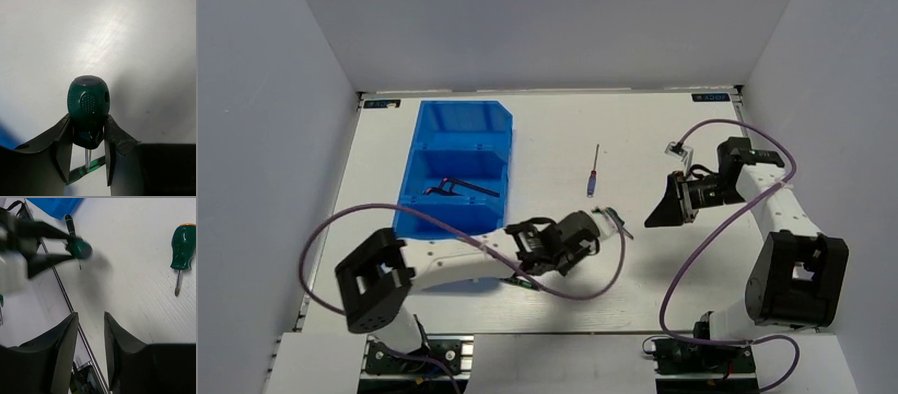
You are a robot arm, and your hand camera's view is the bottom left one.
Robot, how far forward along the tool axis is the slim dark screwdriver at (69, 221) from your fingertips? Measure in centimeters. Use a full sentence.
Counting only the direction the gripper points, the slim dark screwdriver at (69, 221) is ahead of the jaw tips by 31.9 cm.
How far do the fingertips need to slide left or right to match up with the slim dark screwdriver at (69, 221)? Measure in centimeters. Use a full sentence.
Relative to the jaws, the side-to-side position of the slim dark screwdriver at (69, 221) is 6.8 cm left.
